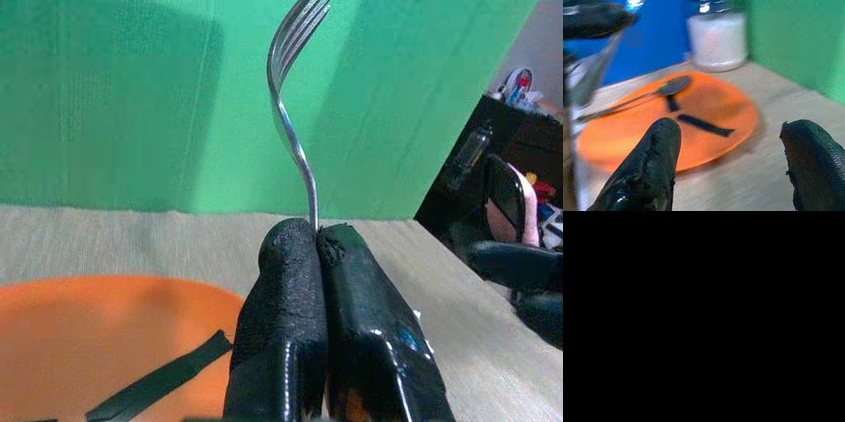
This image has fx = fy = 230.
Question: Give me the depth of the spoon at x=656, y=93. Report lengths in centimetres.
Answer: roughly 39.7cm

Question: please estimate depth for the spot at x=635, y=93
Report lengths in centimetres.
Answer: roughly 40.3cm

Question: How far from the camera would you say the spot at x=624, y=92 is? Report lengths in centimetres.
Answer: roughly 45.2cm

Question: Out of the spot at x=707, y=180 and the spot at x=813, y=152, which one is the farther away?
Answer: the spot at x=707, y=180

